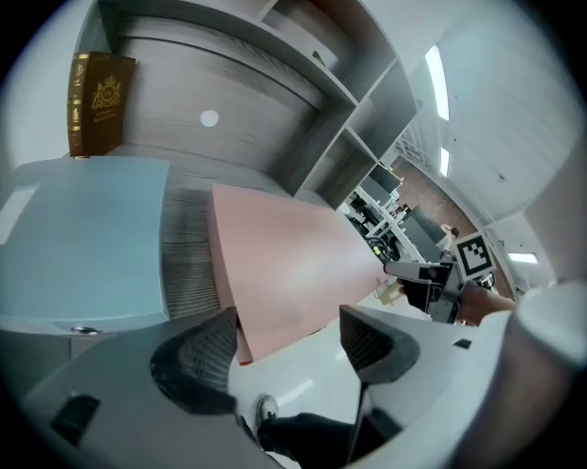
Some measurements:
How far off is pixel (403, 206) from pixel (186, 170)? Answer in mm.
4146 millimeters
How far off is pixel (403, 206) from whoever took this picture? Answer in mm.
3047 millimeters
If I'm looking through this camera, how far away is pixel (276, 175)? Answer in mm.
515 millimeters
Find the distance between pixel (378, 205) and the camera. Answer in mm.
2105 millimeters
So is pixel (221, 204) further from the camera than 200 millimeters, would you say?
No
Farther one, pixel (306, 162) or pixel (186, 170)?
Pixel (306, 162)
